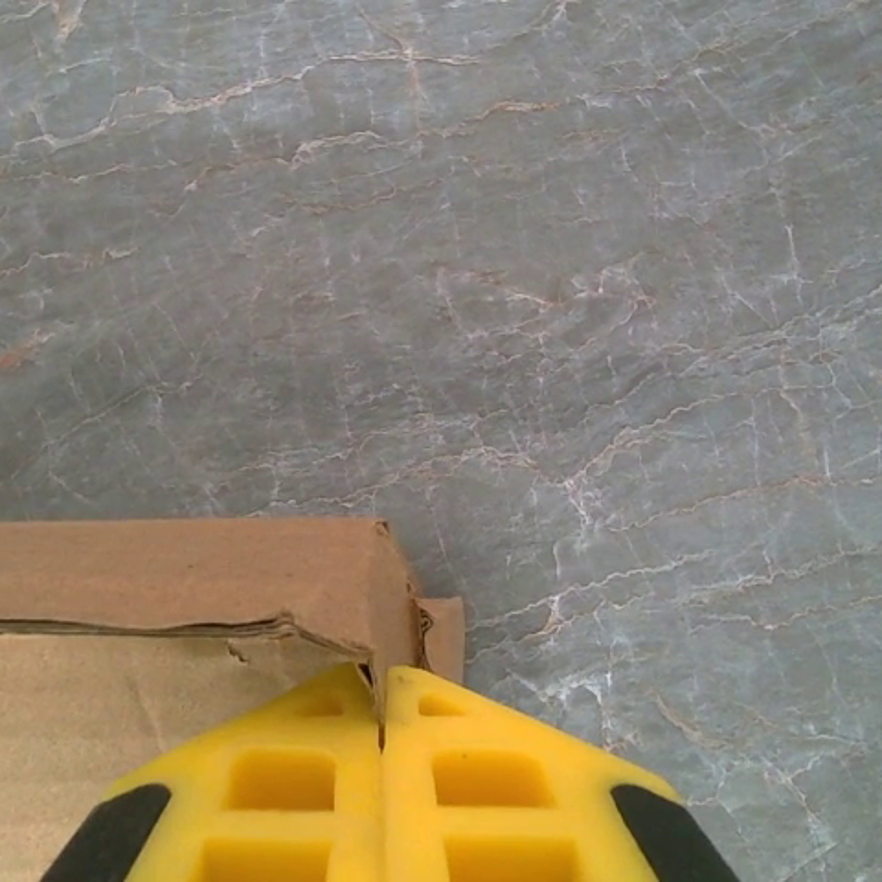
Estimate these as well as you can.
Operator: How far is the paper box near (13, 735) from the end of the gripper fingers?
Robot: 0.111 m
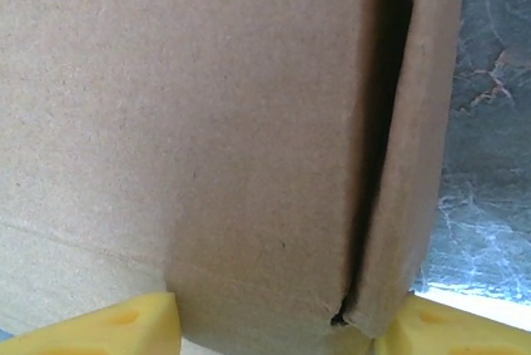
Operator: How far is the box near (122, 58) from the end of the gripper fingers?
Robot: 0.057 m
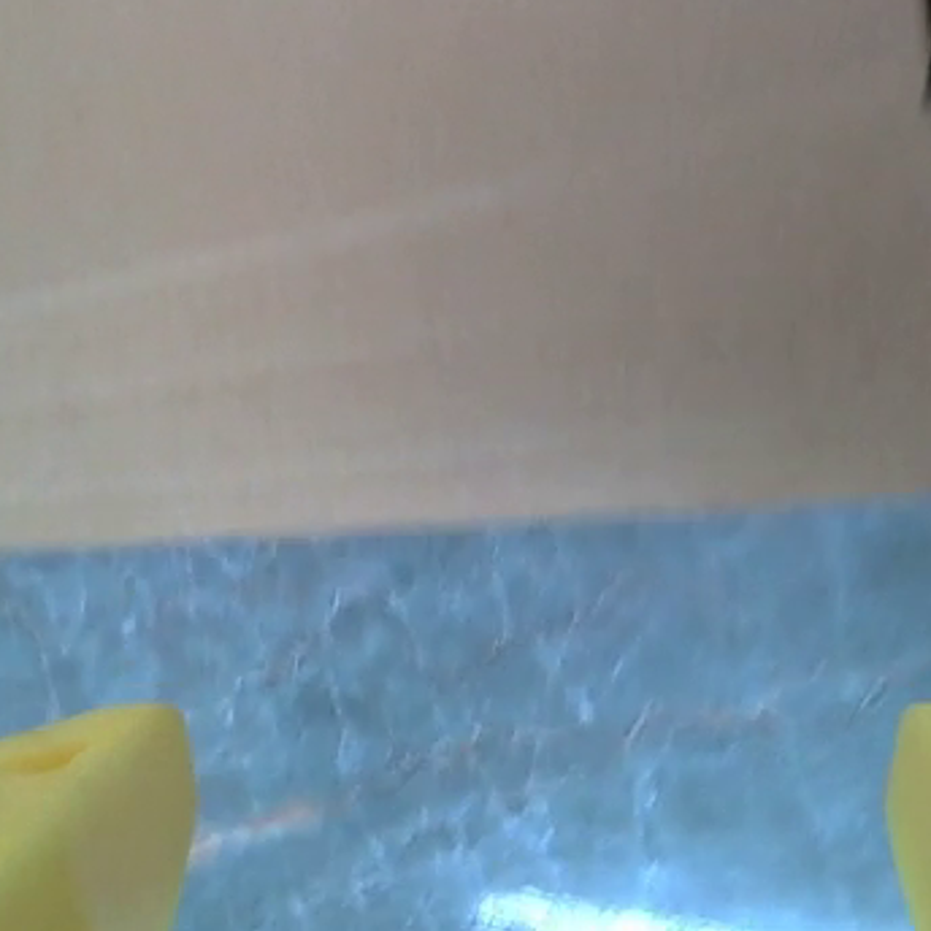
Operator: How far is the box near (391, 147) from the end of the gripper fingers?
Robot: 0.109 m
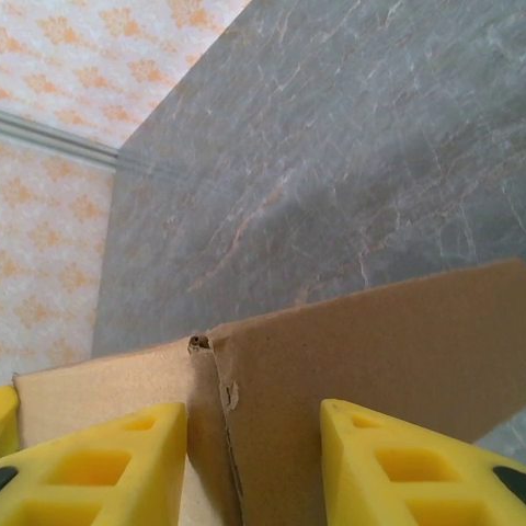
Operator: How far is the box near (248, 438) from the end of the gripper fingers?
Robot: 0.006 m
